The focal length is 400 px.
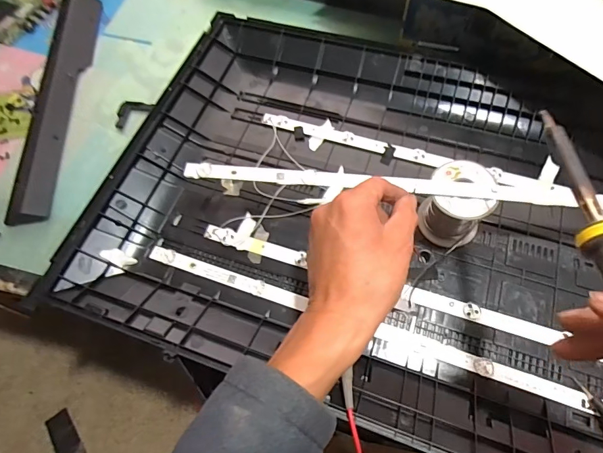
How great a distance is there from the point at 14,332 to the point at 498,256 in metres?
0.759

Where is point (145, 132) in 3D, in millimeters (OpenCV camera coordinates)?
(-180, -110, 464)

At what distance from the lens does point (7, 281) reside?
43.8 cm

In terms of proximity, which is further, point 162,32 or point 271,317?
point 162,32

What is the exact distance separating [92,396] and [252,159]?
0.468 meters

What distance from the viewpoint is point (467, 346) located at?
0.374 meters

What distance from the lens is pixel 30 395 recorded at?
2.142 ft

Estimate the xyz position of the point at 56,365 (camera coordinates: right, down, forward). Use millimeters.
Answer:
(-398, 225, 674)

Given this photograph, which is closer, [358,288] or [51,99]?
[358,288]

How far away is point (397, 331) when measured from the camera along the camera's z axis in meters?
0.381

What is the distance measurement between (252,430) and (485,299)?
0.846 feet

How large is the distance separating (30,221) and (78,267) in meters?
0.102

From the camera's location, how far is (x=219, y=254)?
0.429 m

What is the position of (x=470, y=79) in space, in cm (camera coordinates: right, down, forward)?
(20.2, -17.6, 46.2)

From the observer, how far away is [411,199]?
33.7 cm

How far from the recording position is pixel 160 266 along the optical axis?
0.429m

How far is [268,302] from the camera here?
0.407 m

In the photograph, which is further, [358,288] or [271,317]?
[271,317]

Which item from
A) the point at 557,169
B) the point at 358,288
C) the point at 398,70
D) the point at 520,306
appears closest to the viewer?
the point at 358,288

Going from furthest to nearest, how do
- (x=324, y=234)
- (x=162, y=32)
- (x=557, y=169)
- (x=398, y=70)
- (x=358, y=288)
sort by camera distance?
(x=162, y=32)
(x=398, y=70)
(x=557, y=169)
(x=324, y=234)
(x=358, y=288)

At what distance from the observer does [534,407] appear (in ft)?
1.105

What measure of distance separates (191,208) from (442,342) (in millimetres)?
299

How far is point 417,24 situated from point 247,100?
0.250 meters
